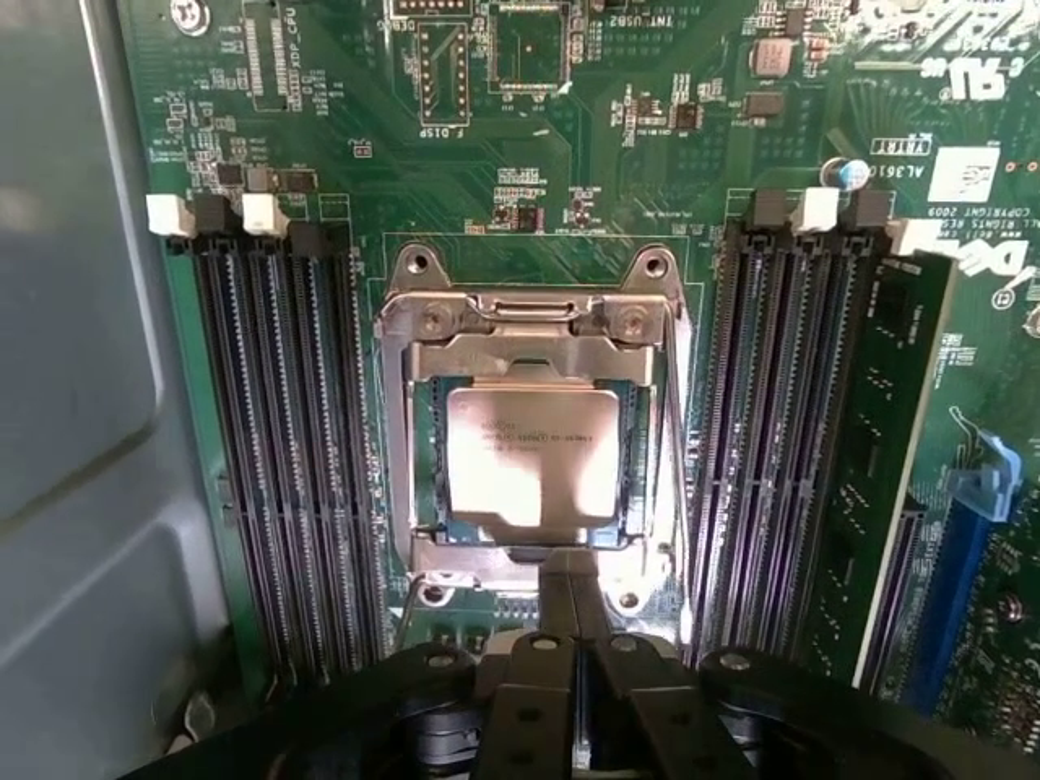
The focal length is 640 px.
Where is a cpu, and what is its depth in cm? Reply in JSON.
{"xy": [532, 457], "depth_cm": 16.0}
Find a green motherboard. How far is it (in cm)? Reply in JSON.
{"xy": [650, 163], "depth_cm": 14.3}
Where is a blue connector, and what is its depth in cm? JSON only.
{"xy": [974, 488], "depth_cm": 15.9}
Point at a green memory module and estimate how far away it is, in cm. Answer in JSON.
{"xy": [901, 441], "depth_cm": 13.2}
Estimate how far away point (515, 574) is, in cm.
17.6
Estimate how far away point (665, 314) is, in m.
0.150
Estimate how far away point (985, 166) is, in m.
0.140
